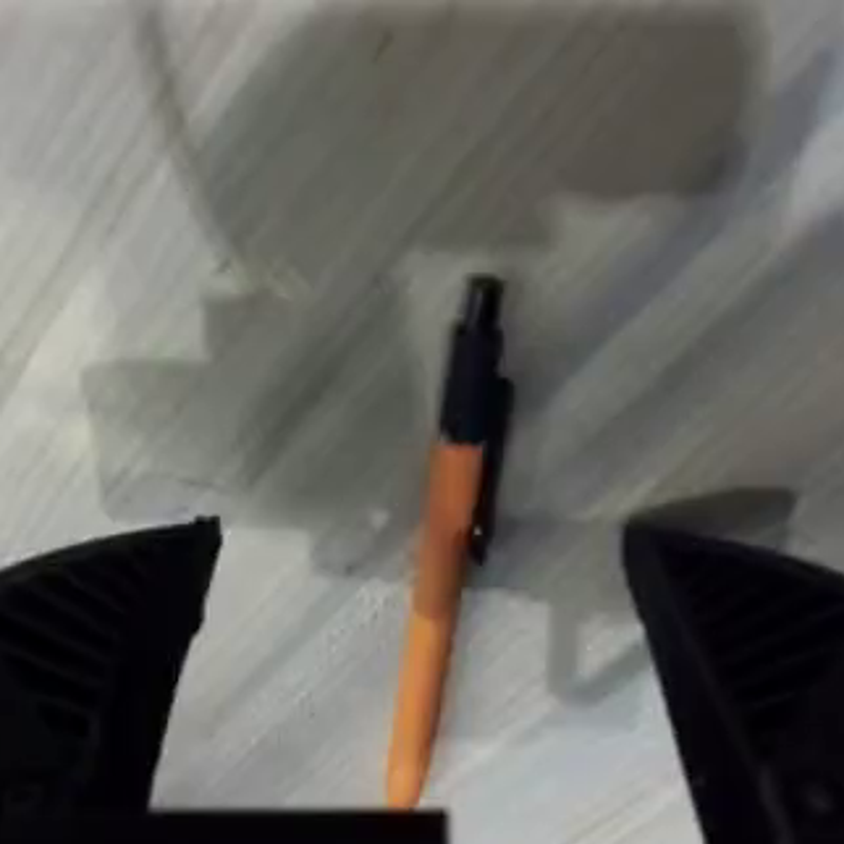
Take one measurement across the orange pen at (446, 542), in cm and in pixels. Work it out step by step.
Real span ≈ 1.4 cm
Edge pixels: (420, 538), (485, 548)
Span in pixels = √((485 − 420)² + (548 − 538)²) = 66 px
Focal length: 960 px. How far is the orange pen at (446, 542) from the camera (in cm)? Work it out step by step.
Depth = focal length × real span / span in pixels = 960 × 1.4 / 66 = 20.4 cm
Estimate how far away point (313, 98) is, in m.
0.174
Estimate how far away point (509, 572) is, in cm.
21.8
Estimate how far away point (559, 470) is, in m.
0.205
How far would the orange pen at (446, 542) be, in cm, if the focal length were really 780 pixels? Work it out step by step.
Depth = focal length × real span / span in pixels = 780 × 1.4 / 66 = 16.5 cm
